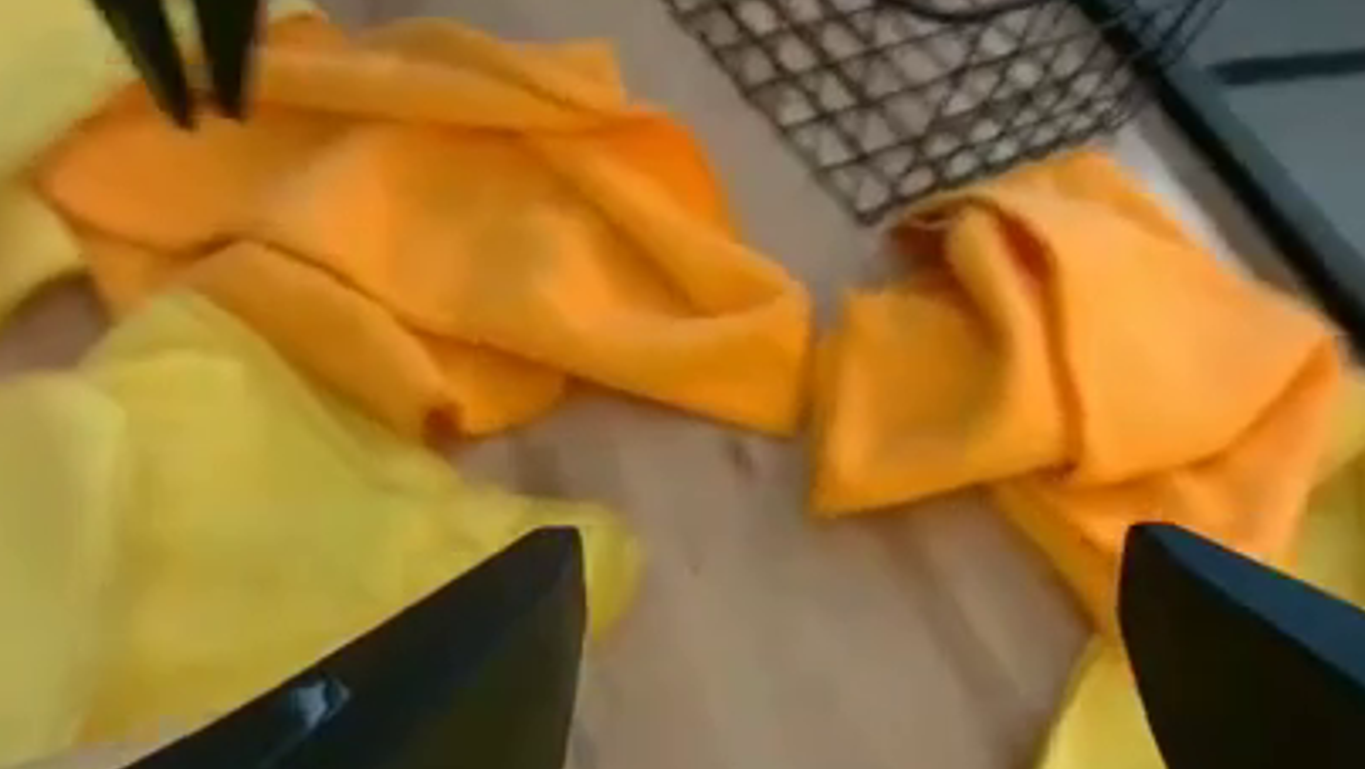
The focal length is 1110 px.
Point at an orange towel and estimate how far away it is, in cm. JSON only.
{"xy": [455, 218], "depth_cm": 40.3}
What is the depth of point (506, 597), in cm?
8.7
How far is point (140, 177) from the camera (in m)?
0.381
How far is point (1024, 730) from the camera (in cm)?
34.3
